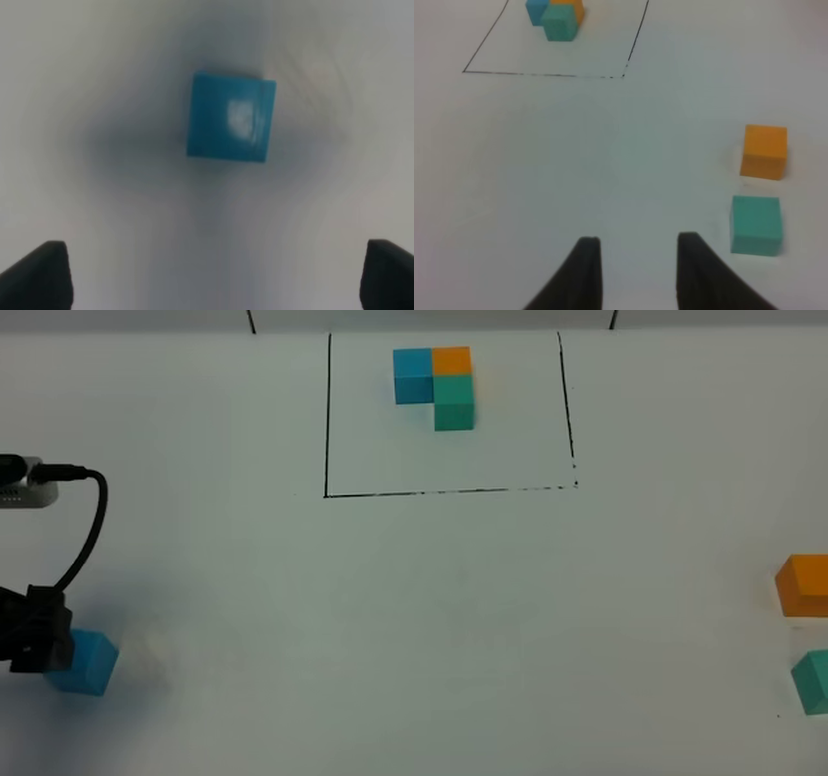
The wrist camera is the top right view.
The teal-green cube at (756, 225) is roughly 4.1 centimetres across.
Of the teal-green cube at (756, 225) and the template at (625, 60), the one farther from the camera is the template.
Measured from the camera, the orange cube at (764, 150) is 38.9 centimetres away.
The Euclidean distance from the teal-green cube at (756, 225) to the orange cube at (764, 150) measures 8.2 centimetres.
